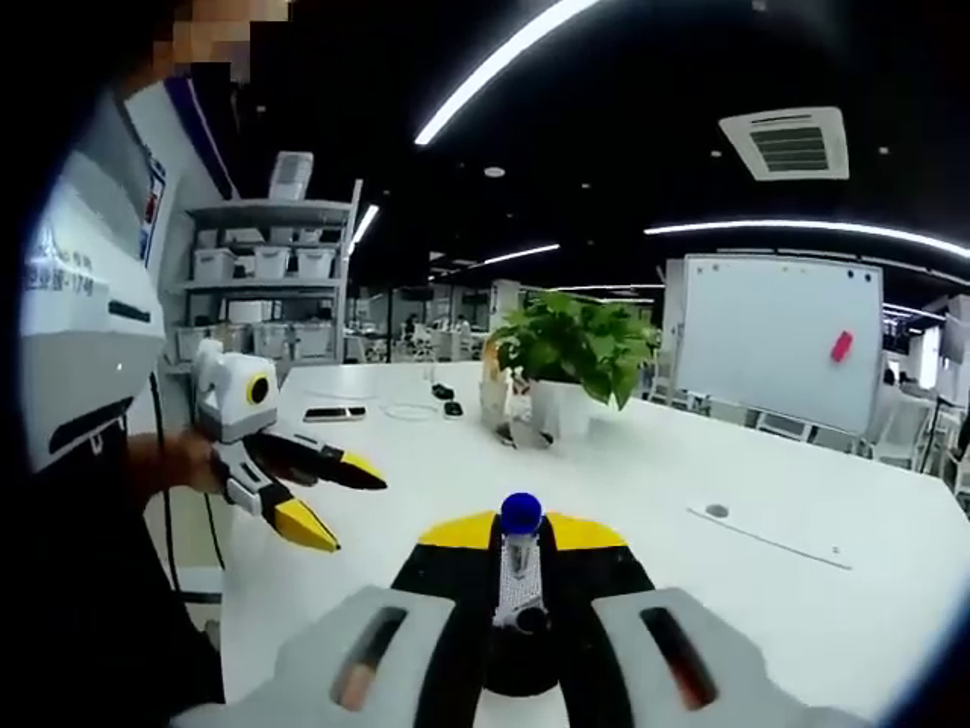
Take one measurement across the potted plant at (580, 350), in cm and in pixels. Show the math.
Actual span ~ 26.7 cm
Edge pixels: (545, 293), (610, 399)
Span in pixels = sqrt((610 - 545)**2 + (399 - 293)**2) = 124 px
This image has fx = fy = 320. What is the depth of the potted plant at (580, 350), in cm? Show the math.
Depth = focal length * actual span / span in pixels = 320 * 26.7 / 124 = 68.9 cm
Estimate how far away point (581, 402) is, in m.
0.706
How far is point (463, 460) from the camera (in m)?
0.579
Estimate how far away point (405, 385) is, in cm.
120.1
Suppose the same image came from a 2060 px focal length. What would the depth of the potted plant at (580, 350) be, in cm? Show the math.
Depth = focal length * actual span / span in pixels = 2060 * 26.7 / 124 = 443.6 cm
